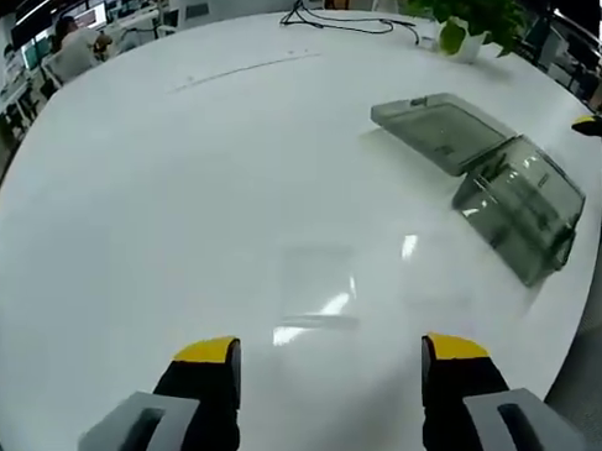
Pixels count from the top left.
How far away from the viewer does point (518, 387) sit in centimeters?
11.1 cm.

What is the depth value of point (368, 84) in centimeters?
34.6 cm.

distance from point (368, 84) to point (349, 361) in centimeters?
36.9 cm.

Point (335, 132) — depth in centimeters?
26.4 cm.

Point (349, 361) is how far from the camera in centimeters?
13.9 cm.

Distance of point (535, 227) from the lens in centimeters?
19.3 cm.

